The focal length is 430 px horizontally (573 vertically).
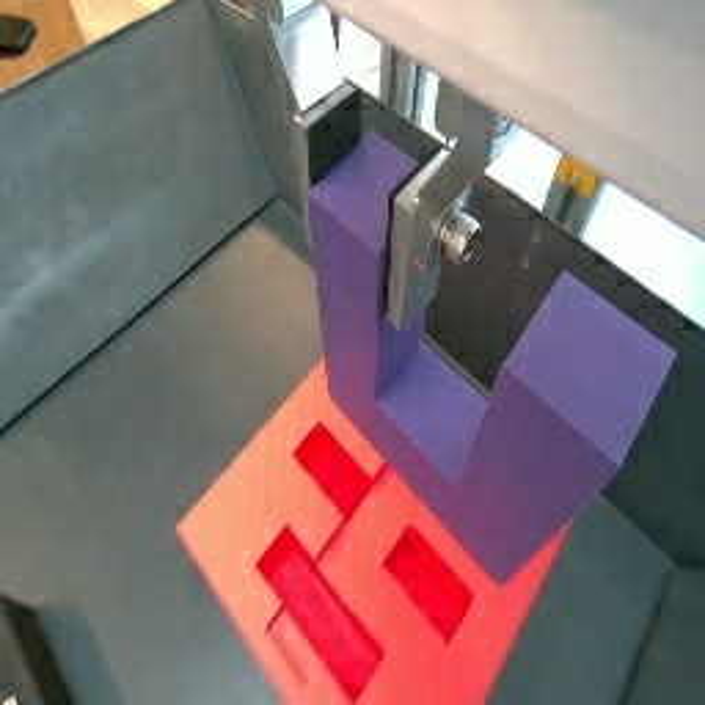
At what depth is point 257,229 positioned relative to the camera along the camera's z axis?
56.1 centimetres

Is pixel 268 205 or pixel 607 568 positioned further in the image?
pixel 268 205

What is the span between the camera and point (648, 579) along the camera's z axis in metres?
0.374

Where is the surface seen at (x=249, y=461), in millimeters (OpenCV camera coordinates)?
(-82, 70, 367)

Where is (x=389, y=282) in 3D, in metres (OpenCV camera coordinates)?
(0.014, -0.016, 0.133)

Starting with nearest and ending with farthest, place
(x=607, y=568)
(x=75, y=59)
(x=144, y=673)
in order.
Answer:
(x=144, y=673) → (x=607, y=568) → (x=75, y=59)

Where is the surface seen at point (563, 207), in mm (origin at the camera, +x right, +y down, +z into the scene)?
(207, -102, 403)

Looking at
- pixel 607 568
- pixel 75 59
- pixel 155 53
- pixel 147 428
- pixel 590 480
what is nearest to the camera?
pixel 590 480

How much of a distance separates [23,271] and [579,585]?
1.928 ft

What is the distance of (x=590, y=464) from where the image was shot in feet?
0.332

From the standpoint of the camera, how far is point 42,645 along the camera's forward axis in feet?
1.128

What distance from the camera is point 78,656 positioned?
0.351 m

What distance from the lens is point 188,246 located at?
1.733ft

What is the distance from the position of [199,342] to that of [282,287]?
108 millimetres

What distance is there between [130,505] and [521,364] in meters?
0.402

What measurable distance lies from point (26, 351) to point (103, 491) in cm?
14.7

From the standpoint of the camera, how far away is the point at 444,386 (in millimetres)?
182

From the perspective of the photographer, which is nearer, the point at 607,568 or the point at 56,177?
the point at 607,568

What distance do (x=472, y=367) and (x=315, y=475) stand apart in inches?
7.50

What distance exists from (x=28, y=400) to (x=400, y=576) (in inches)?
15.82

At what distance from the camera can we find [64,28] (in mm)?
1562

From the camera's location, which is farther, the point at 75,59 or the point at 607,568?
the point at 75,59

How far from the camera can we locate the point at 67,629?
14.16 inches
